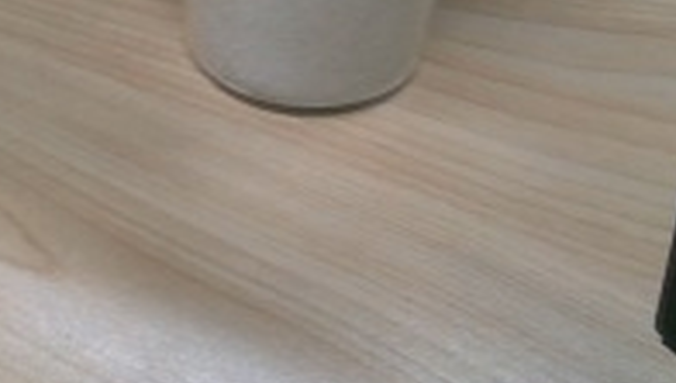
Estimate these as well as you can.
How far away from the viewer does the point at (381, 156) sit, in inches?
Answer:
6.7 inches
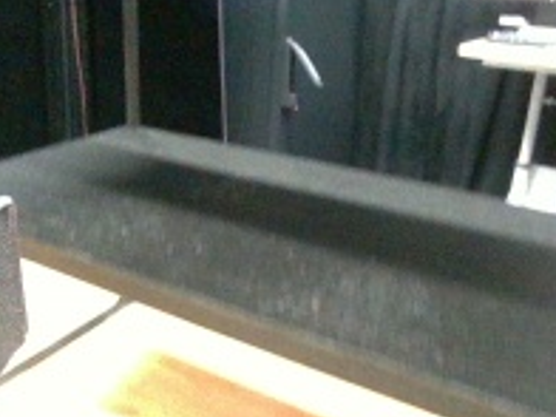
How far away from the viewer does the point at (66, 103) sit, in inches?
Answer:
61.2 inches
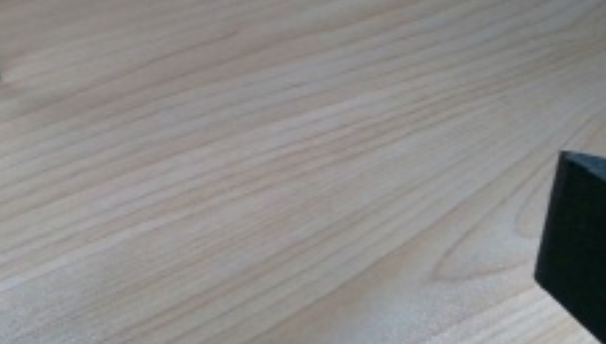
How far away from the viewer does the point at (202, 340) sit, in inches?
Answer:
6.8 inches
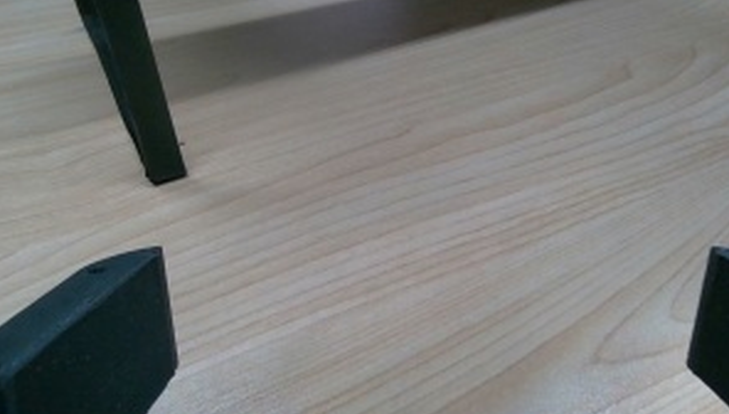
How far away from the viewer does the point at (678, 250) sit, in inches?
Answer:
8.8 inches
